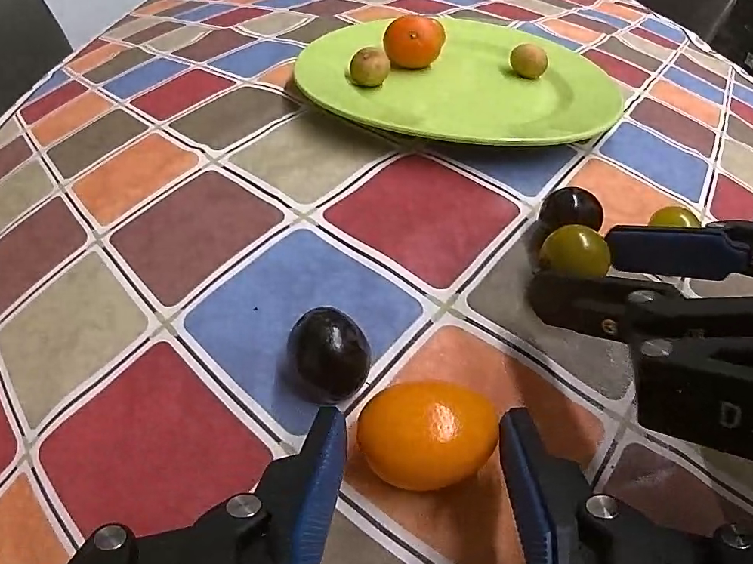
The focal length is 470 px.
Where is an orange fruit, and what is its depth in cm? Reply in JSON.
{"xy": [427, 433], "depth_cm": 11.2}
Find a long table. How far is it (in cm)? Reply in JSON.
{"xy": [140, 211], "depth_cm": 19.9}
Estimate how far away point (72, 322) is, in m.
0.154
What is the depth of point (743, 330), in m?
0.088
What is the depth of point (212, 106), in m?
0.270
